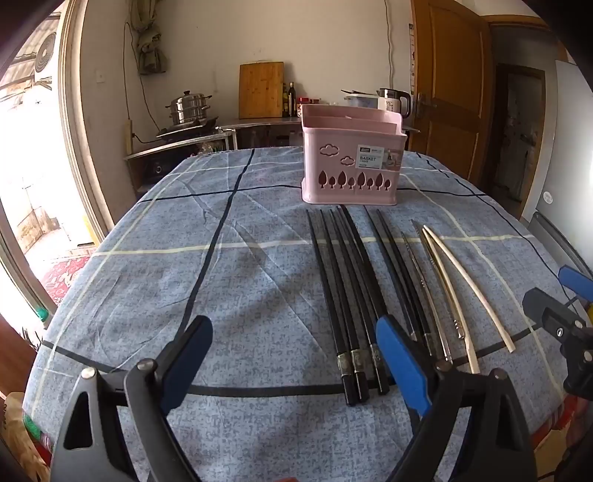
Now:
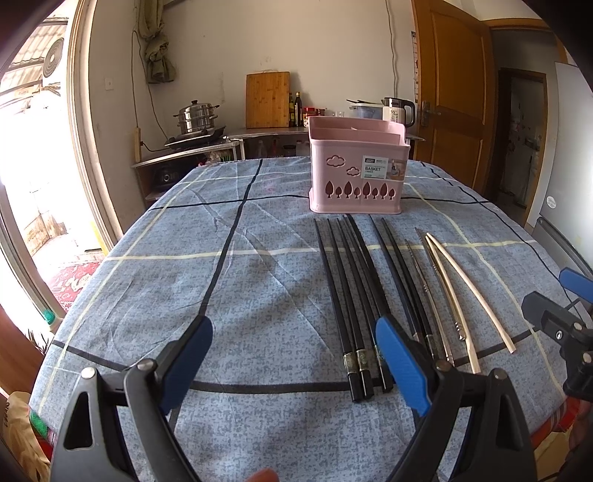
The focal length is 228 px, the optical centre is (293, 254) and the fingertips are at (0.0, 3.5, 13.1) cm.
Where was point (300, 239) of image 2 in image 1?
[292, 231]
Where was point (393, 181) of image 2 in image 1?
[389, 171]
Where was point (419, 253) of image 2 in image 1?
[416, 246]
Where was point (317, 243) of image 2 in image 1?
[309, 235]
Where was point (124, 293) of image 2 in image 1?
[111, 289]
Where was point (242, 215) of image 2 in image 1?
[232, 206]
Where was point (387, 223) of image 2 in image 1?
[383, 214]
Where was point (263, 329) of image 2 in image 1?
[252, 328]
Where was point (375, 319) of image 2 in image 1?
[370, 317]
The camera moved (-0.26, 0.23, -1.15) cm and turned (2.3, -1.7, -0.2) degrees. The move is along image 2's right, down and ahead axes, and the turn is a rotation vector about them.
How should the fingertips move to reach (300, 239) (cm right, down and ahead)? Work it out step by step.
Match in image 1: (292, 231)
Lens distortion: small
Corrected for the turn = (292, 231) rotated by (-2.3, 1.7, 0.2) degrees = (299, 240)
Parallax in x = 299 - 300 = -1 px, too small to triangulate
Depth ≈ 27.2 cm
Right of the camera = (x - centre x) · depth / focal length = (300 - 293) · 27.2 / 228 = 0.8 cm
Down from the camera = (y - centre y) · depth / focal length = (239 - 254) · 27.2 / 228 = -1.8 cm
Offset = (right, down, depth) - fingertips = (0.8, -1.8, 27.2) - (0.0, 3.5, 13.1) = (0.8, -5.3, 14.1) cm
Is that point where the fingertips would close? no
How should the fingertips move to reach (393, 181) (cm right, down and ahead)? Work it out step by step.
Match in image 1: (389, 171)
Lens distortion: too large to triangulate
Depth ≈ 30.2 cm
Right of the camera ≈ 14.9 cm
Down from the camera ≈ -10.9 cm
Offset = (right, down, depth) - fingertips = (14.9, -10.9, 30.2) - (0.0, 3.5, 13.1) = (14.9, -14.4, 17.1) cm
Is that point where the fingertips would close? no
